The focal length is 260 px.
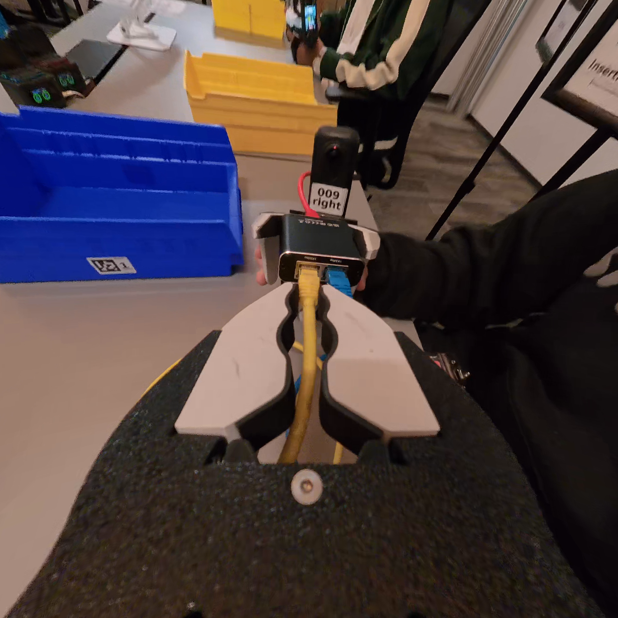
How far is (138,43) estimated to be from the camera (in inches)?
30.01

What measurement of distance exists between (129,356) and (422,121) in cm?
361.9

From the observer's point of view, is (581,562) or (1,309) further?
(1,309)

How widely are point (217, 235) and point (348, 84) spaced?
0.812m

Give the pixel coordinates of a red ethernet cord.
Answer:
[300, 190]

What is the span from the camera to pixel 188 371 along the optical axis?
0.077 metres

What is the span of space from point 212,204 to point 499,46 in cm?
390.4

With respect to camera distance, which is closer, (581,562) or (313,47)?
(581,562)

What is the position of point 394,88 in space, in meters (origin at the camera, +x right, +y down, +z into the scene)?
(0.254, -0.658, 0.774)

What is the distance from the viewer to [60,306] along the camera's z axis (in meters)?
0.299

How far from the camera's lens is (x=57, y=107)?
51.5 centimetres

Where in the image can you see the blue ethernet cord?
(339, 281)

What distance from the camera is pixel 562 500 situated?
232 mm

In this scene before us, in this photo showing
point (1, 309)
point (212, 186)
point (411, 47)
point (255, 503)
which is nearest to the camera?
point (255, 503)

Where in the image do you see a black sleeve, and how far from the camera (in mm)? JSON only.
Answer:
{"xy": [468, 267], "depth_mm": 366}

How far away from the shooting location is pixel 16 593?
18.2 cm

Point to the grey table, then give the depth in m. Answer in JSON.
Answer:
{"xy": [100, 334], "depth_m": 0.289}

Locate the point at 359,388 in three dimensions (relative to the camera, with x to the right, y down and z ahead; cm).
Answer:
(1.4, 2.2, 7.3)

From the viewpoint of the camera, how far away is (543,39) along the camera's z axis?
0.715 metres

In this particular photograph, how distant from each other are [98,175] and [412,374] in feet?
1.713

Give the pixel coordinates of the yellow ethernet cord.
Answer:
(308, 334)

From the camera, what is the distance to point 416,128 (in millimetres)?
2722
